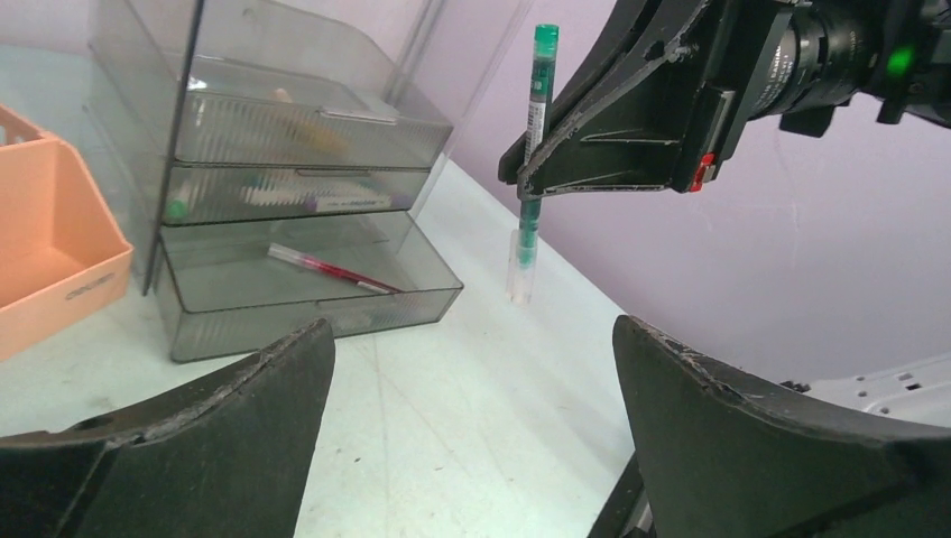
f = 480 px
(1) Starting at the camera, which would the arm touch after the shorter straight move, the green pen near (546, 30) or the red pen near (278, 251)?
Solution: the green pen
(2) To drag the green pen near (546, 30) away from the red pen near (278, 251), should I pull it rightward in the picture?
Solution: yes
(3) If the green pen near (546, 30) stays put and the red pen near (278, 251) is nudged sideways toward it, is the red pen near (278, 251) nudged right or left?
Solution: right
(4) Suppose a lens blur is added that grows stronger with distance from the camera. Which of the green pen near (546, 30) or the red pen near (278, 251) would be more blurred?
Solution: the red pen
(5) Scanning the photo from top to bottom, which of the green pen near (546, 30) or the red pen near (278, 251) would you reach last?
Solution: the red pen
